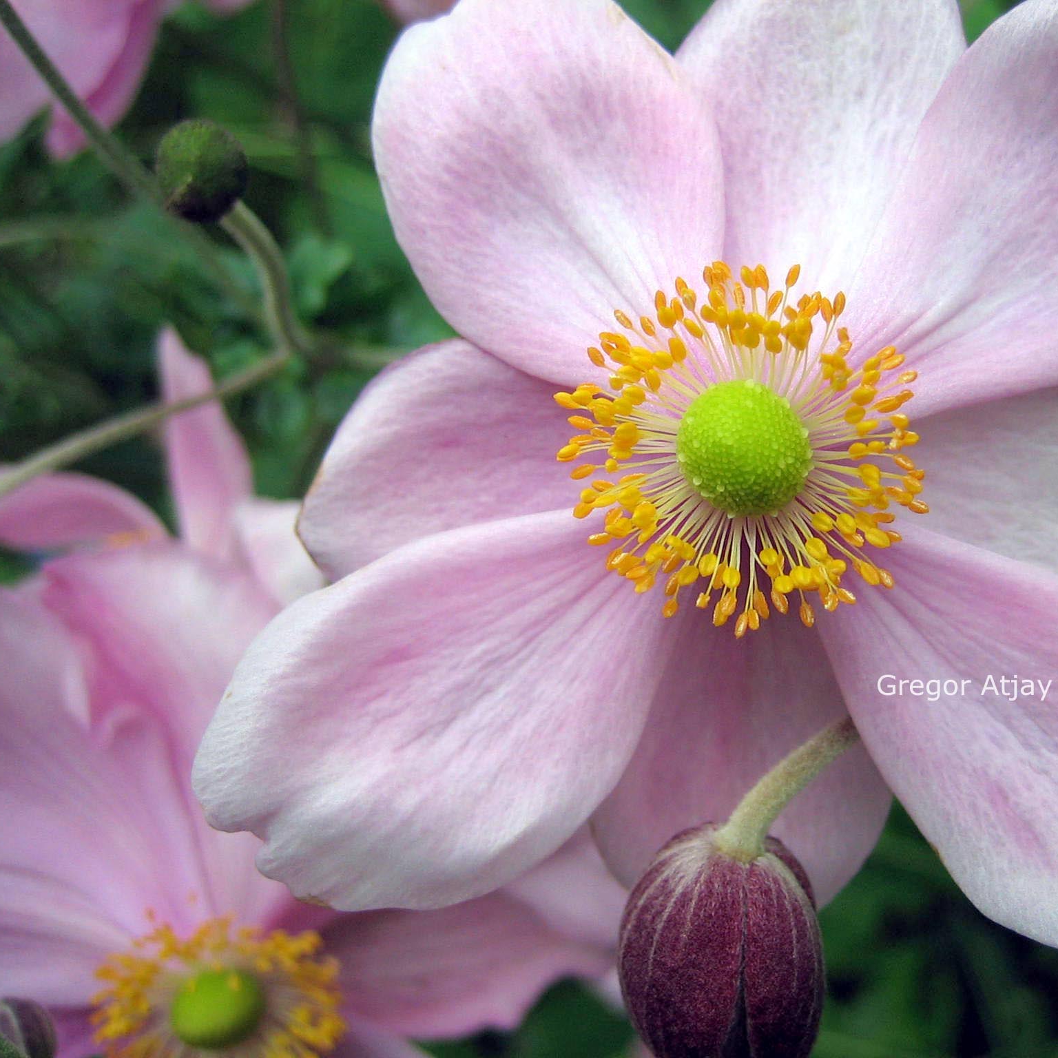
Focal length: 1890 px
- In the real world, how wide is the pink petal at x=436, y=714 in inches?
= 0.8
- Give your best guess for how wide the ring of yellow stamens at x=744, y=532 is. Use inches.
= 0.9
